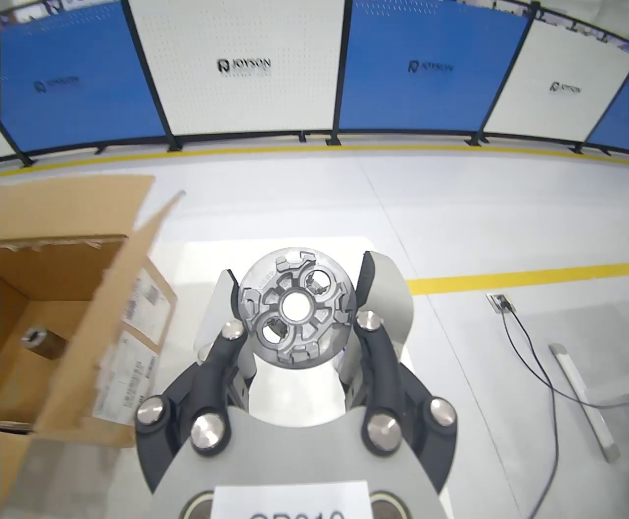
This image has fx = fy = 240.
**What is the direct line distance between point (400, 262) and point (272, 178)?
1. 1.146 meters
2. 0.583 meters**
1

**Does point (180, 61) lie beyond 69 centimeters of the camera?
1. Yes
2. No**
1

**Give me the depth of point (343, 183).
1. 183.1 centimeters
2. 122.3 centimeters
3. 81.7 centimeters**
1

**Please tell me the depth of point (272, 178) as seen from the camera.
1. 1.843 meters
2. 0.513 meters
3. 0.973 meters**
1

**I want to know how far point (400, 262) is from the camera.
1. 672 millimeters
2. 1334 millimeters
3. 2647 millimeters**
2

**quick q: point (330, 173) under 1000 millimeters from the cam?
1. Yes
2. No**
2

